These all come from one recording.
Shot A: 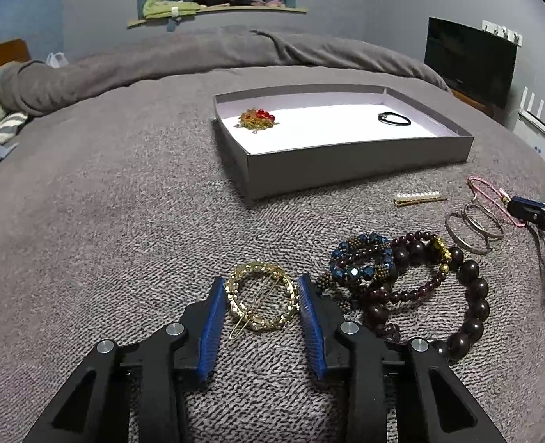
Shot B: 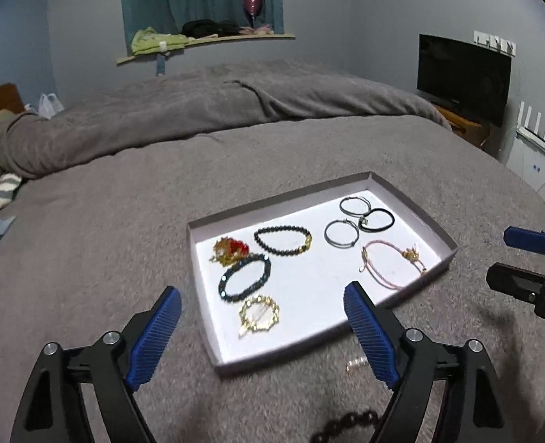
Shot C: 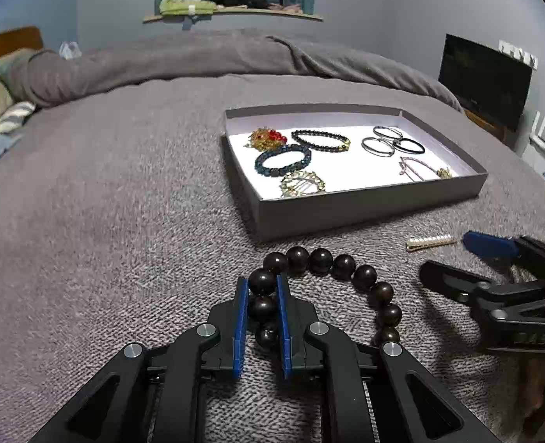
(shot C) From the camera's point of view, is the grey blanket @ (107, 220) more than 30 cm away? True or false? false
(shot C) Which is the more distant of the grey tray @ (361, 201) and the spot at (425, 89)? The spot at (425, 89) is the farther one.
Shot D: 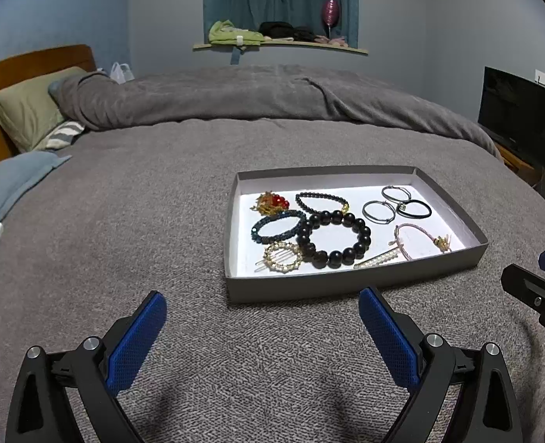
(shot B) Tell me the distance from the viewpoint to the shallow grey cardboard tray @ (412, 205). About 29.4 cm from the camera.
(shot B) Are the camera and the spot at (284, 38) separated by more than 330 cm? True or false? false
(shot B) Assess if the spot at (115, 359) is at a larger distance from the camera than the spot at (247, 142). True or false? false
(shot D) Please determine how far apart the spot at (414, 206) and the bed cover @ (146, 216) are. About 37.6 cm apart.
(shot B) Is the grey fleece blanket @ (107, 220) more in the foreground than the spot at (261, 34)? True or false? true
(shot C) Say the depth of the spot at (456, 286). Roughly 9.8 cm from the viewpoint.
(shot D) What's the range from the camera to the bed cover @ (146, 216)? Close to 29.6 cm.
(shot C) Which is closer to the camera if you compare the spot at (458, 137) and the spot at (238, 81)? It looks like the spot at (458, 137) is nearer.
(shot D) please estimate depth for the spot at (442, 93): Its depth is about 155.6 cm.
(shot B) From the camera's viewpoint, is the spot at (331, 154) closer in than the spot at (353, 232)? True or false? false
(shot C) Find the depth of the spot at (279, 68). Roughly 59.2 cm from the viewpoint.
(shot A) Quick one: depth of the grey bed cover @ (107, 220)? Looks like 15.7 cm.
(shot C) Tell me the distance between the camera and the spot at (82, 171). About 21.7 cm.
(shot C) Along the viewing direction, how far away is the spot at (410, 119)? The spot at (410, 119) sits about 31.8 cm away.
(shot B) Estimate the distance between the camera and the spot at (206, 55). Close to 167.7 cm.
